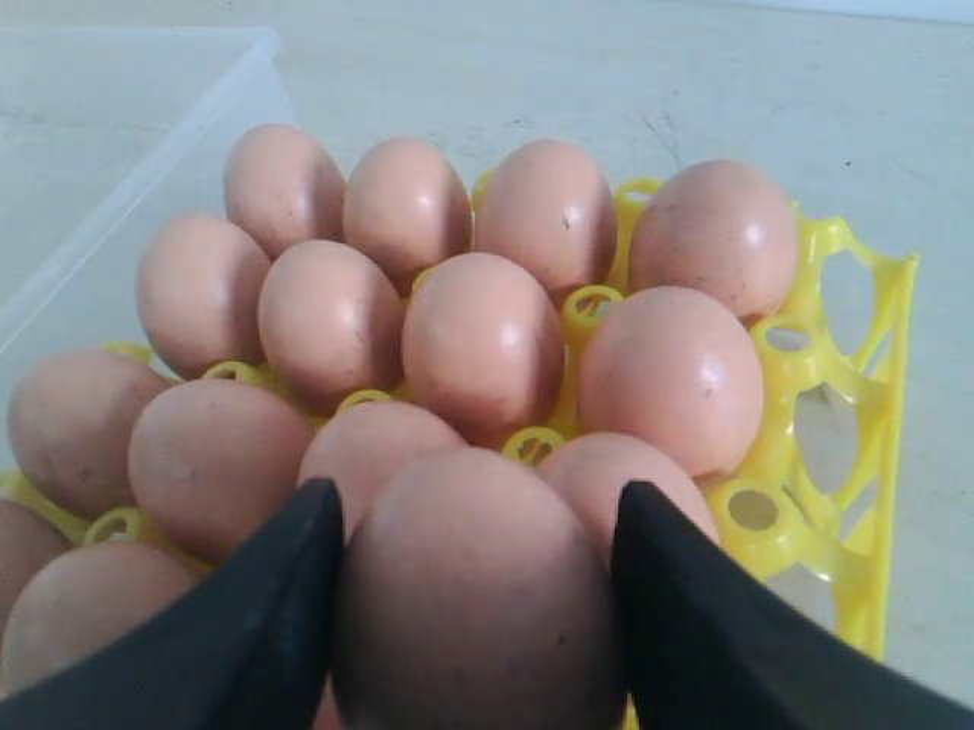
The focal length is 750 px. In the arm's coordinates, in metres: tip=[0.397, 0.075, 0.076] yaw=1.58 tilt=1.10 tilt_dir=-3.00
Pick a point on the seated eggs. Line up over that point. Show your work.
Seated eggs: at (484, 342)
Spot straight below the gripper: (481, 532)
Error right in the image ≈ -0.003 m
Error up in the image ≈ 0.056 m
Image right, in the arm's axes = (cos(yaw), sin(yaw)) = (cos(1.58), sin(1.58)) = (-0.009, 1.000)
Image up, in the arm's axes = (-sin(yaw), cos(yaw)) = (-1.000, -0.009)
Move = error right × image right + error up × image up = -0.003 × (-0.009, 1.000) + 0.056 × (-1.000, -0.009) = (-0.056, -0.004) m
New position = tip + move = (0.397, 0.075) + (-0.056, -0.004) = (0.341, 0.071) m
Distance to move = √((-0.056)² + (-0.004)²) = 0.056 m
Lined up before moving (within 0.02 m)? 0.056 ≥ 0.02, so no
